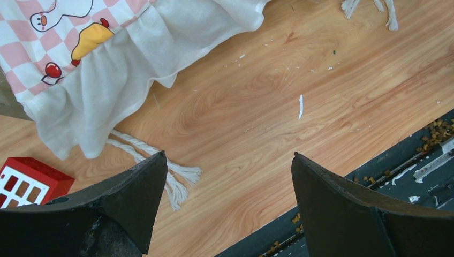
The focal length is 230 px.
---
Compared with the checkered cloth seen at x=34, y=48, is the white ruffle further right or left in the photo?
right
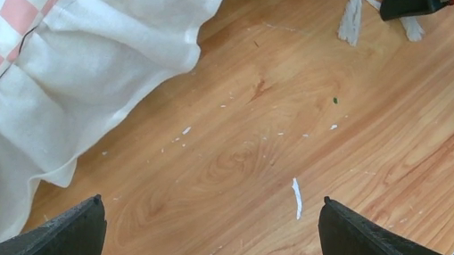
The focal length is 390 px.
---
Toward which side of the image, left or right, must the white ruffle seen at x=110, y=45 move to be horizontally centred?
right
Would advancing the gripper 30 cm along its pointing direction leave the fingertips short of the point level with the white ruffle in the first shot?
no
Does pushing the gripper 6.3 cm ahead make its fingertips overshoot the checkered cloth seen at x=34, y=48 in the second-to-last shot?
no
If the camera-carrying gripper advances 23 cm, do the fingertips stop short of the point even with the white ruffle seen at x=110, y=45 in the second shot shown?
no
